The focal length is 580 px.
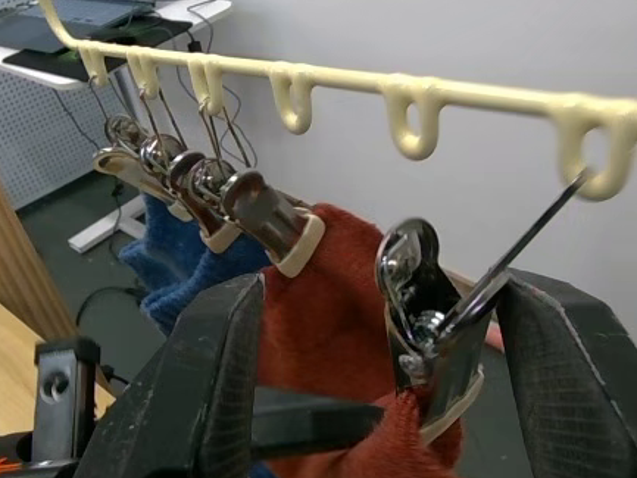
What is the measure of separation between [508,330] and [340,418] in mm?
39

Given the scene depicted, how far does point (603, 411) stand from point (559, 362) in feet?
0.040

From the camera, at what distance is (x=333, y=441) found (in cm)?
11.5

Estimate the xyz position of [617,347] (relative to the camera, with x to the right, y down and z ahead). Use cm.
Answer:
(3.8, 1.4, 7.1)

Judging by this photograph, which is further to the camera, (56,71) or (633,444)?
(56,71)

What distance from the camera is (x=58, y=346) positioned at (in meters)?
0.153

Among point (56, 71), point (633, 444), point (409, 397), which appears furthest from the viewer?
point (56, 71)

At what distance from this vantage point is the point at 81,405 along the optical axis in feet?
0.474

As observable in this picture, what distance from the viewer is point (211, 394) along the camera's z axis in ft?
0.224

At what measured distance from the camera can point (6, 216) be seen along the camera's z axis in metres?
0.482

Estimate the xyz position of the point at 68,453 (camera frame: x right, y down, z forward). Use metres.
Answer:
(-0.059, 0.051, 0.137)

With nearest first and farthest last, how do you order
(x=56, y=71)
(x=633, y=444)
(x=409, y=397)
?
(x=633, y=444), (x=409, y=397), (x=56, y=71)

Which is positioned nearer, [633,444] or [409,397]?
[633,444]

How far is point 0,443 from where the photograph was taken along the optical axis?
0.146m

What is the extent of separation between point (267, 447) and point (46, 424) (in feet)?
0.201

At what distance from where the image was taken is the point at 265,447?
119mm

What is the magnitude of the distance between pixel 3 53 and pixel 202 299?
1.178 meters

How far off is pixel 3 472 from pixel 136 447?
3.15 inches

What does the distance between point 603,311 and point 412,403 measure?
0.040 meters

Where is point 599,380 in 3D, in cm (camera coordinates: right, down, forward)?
(3.3, 1.7, 6.6)

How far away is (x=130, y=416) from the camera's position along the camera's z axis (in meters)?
0.066

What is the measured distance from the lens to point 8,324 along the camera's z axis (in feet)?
1.461
